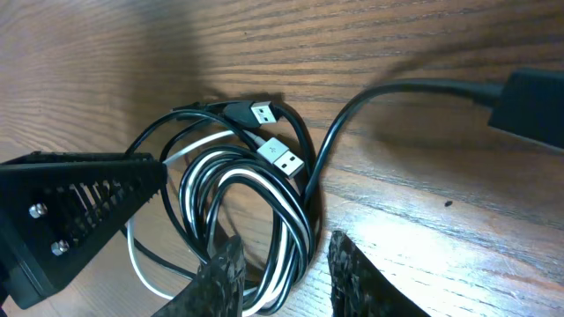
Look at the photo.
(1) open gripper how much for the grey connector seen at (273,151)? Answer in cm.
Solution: My estimate is 1.2 cm.
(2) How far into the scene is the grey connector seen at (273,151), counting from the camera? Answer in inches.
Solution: Around 6.2 in.
